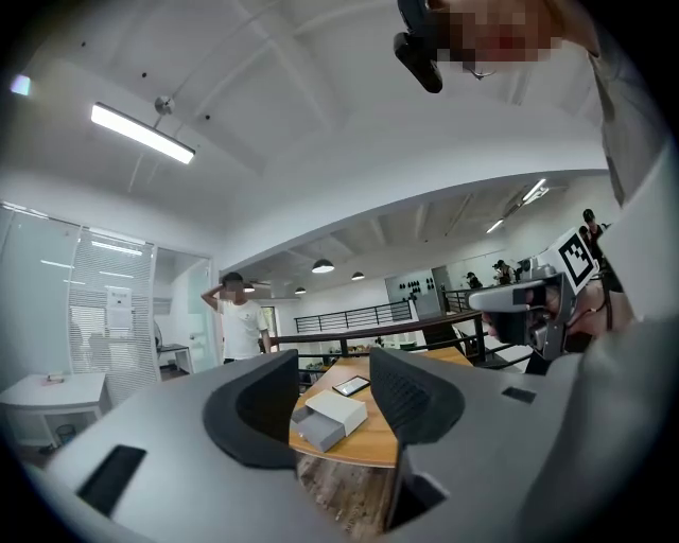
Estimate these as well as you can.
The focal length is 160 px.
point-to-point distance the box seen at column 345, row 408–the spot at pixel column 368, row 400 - 20 centimeters
